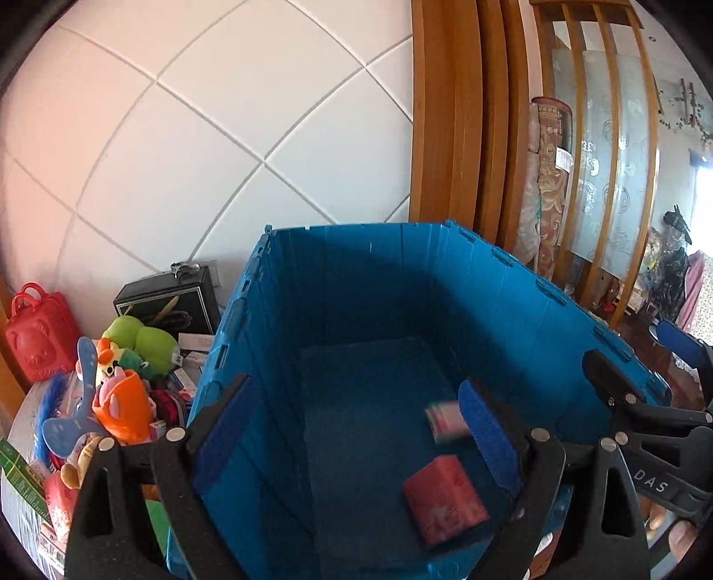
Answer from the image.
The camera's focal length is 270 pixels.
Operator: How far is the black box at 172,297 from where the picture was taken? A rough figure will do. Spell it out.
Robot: Twenty-three inches
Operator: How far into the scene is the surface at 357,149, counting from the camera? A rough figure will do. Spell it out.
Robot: Thirty inches
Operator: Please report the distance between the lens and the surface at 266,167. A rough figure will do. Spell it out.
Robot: Twenty-seven inches
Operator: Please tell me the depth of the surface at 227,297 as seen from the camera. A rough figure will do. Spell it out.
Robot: Thirty-one inches
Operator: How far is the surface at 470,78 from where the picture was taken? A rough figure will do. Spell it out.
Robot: Twenty inches
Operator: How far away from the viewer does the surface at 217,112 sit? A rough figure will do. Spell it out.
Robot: Twenty-one inches
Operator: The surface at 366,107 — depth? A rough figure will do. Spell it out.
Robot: Twenty-eight inches
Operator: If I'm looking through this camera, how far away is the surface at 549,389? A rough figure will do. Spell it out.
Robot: Eleven inches
